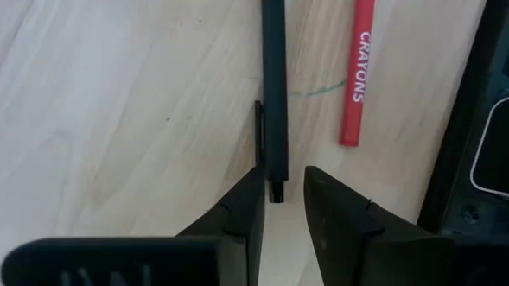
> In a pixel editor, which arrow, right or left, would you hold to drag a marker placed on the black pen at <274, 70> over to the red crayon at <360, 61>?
right
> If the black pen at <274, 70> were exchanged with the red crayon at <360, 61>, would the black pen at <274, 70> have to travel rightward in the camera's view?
yes
